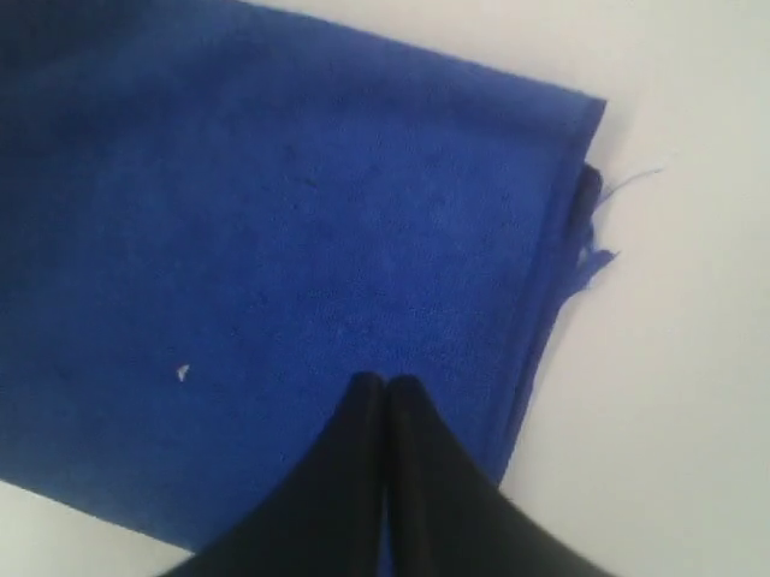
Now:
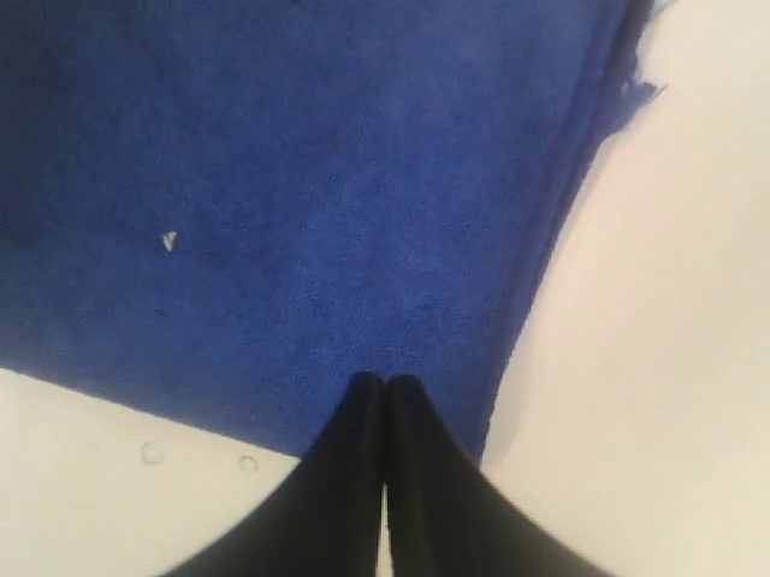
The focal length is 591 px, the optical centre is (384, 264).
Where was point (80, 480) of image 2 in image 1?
out of view
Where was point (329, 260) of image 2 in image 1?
[328, 398]
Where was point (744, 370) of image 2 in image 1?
[735, 499]
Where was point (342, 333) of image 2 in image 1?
hidden
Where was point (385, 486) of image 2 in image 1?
on the gripper
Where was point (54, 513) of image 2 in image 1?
out of view
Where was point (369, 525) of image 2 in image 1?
on the gripper
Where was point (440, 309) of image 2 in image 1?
hidden
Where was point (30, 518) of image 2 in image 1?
out of view
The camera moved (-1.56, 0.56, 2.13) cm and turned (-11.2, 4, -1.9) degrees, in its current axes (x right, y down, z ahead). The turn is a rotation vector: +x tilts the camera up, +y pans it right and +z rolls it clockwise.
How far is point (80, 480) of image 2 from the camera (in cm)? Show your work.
Match in image 1: out of view, so can't triangulate
Depth by eye ≈ 18.6 cm
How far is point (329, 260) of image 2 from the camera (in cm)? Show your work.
Match in image 1: (328, 398)
Lens distortion: small
With the camera's turn undone = (328, 398) rotated by (11.2, -4, 1.9) degrees = (285, 278)
Shift in x = 285 − 329 = -44 px
Pixels from centre = 285 − 384 = -99 px
Depth = (focal length × move right − pixels from centre × move ahead) / shift = (591 × (-1.56) − (-99) × 2.13) / (-44) = (-921.96 − (-210.87)) / (-44) = -711.09 / (-44) = 16.2 cm
